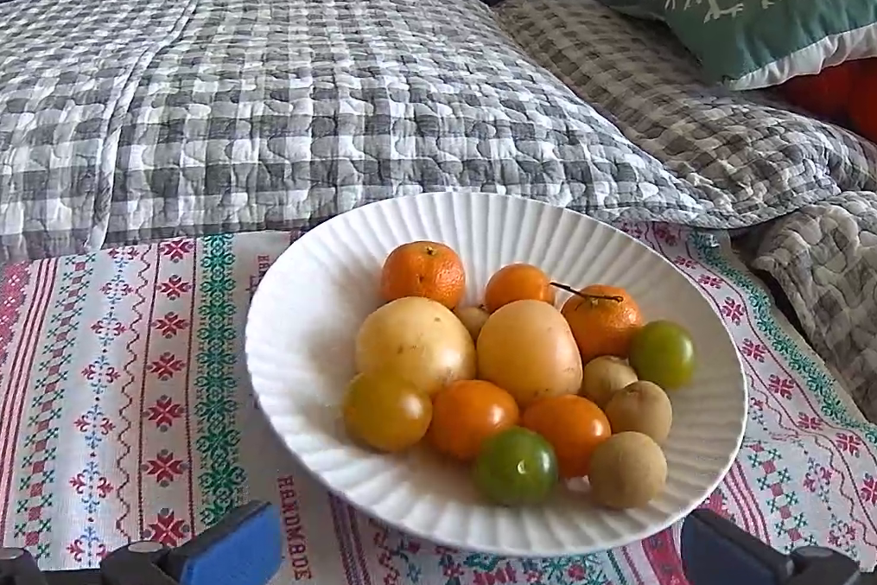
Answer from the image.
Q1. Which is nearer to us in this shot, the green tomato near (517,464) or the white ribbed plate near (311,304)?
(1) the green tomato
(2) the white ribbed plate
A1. (1)

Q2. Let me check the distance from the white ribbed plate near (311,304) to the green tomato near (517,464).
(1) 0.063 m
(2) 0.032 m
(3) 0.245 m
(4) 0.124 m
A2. (4)

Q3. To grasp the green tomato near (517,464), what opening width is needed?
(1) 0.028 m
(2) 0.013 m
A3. (1)

